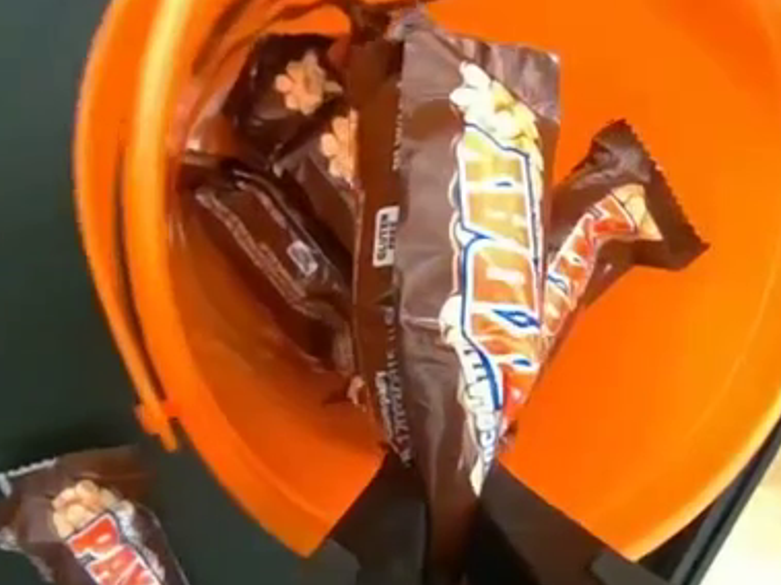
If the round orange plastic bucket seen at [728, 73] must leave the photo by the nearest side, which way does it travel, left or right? Right
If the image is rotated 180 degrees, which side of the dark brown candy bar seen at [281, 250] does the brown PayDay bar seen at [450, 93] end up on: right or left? Left
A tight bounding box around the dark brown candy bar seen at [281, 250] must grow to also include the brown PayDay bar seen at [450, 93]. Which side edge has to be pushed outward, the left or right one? Right
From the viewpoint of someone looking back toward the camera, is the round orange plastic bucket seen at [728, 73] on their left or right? Left
